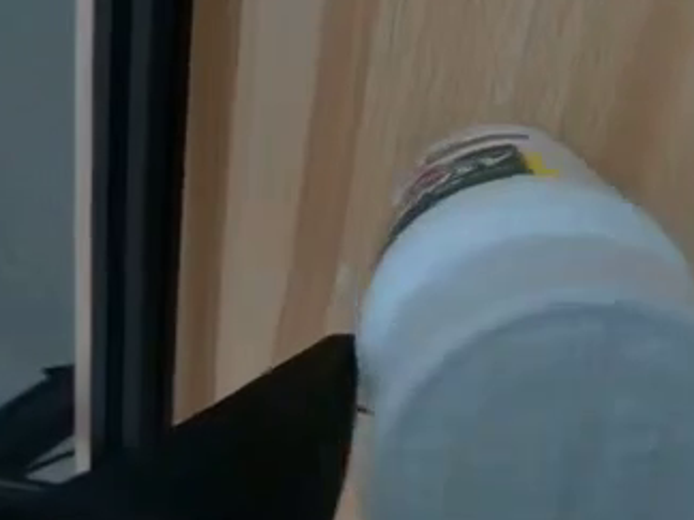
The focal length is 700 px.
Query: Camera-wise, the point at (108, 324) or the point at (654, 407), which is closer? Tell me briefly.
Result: the point at (654, 407)
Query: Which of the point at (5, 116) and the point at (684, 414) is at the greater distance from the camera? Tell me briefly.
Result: The point at (5, 116), it's more distant.
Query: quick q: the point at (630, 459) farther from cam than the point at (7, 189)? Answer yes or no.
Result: No.
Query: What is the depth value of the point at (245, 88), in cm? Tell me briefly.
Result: Approximately 19.2 cm.
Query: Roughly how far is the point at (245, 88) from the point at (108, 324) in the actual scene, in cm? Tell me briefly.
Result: Around 9.7 cm.
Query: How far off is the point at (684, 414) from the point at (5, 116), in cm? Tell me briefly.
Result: About 127.9 cm.
